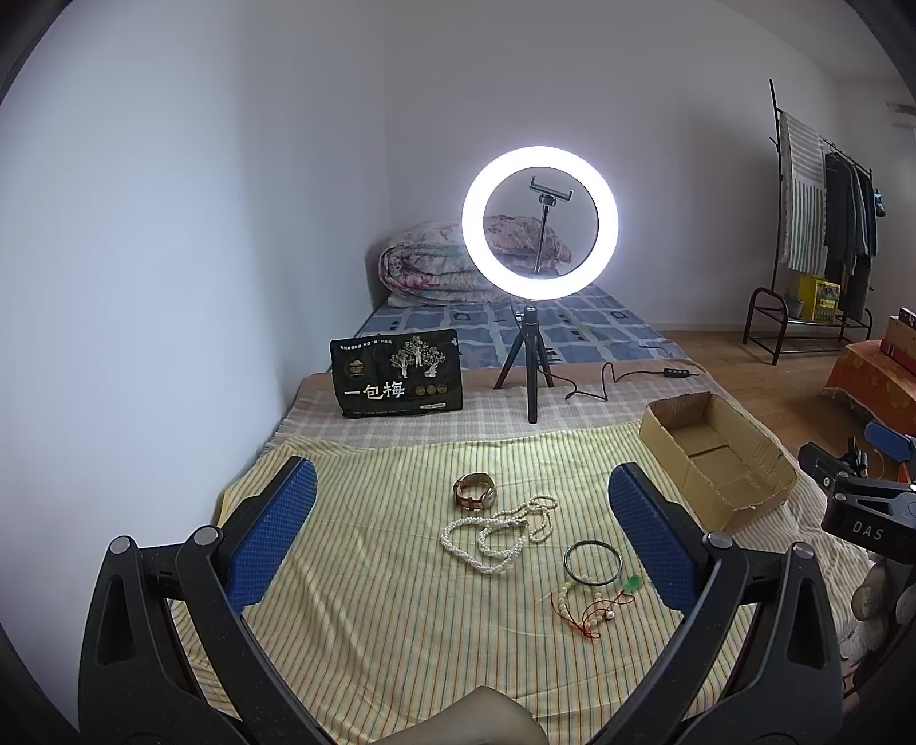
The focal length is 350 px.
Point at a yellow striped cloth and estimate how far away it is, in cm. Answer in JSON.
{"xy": [355, 573], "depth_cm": 33.7}
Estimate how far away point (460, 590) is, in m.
0.322
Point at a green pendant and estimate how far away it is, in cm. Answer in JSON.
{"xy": [632, 584], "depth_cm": 29.8}
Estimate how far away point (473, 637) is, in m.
0.269
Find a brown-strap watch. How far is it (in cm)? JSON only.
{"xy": [474, 491], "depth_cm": 46.2}
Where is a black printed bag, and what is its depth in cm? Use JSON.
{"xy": [397, 374], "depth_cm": 62.7}
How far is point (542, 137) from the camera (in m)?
1.476
